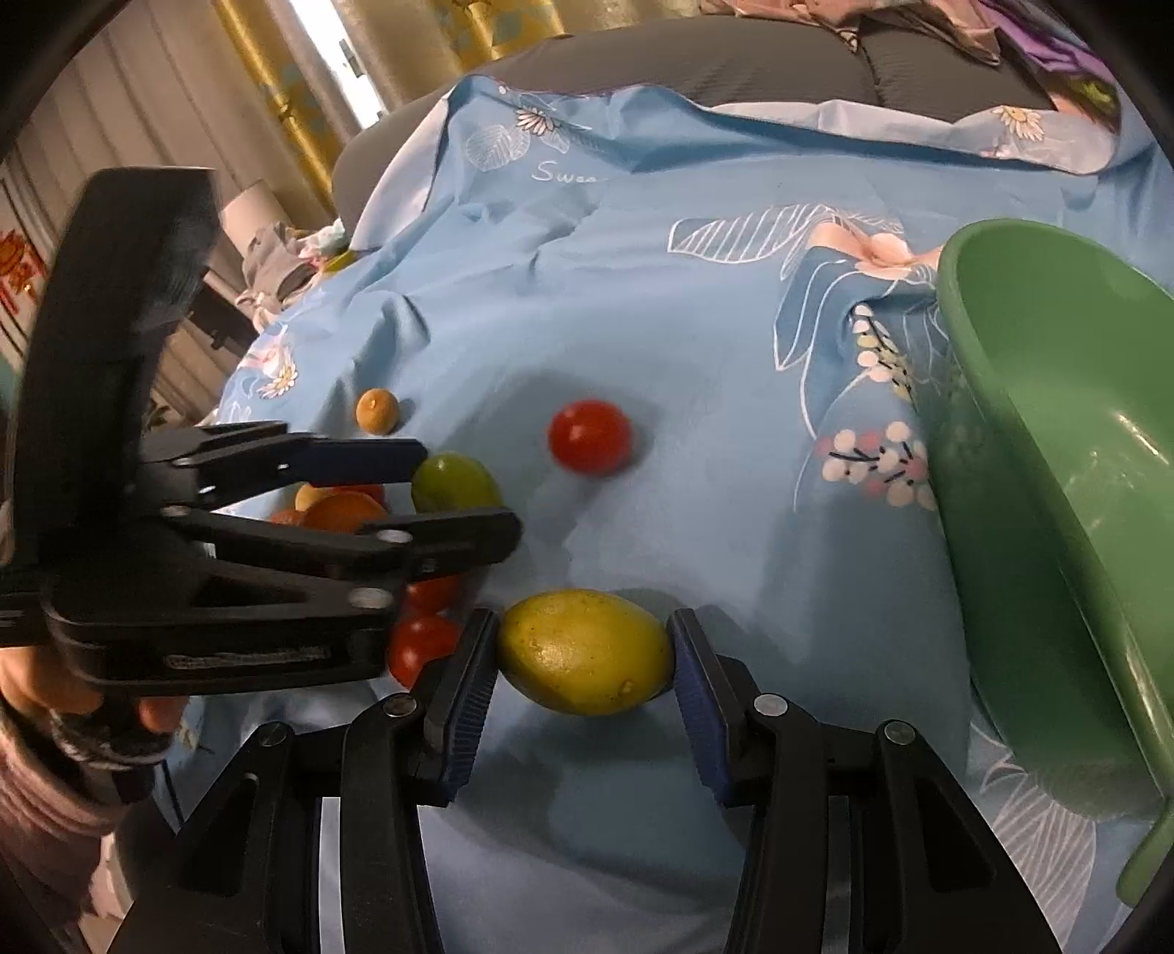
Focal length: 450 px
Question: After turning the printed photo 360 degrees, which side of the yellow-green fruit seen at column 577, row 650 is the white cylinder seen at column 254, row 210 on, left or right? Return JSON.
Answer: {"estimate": "left"}

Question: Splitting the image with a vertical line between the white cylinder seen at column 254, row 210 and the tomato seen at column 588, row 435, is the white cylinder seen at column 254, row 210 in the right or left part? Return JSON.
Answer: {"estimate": "left"}

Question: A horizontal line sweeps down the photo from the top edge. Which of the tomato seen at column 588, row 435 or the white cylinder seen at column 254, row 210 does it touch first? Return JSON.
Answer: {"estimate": "the white cylinder"}

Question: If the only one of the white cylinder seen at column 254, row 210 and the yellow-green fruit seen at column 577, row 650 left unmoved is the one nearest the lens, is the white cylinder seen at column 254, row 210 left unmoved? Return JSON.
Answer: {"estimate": "no"}

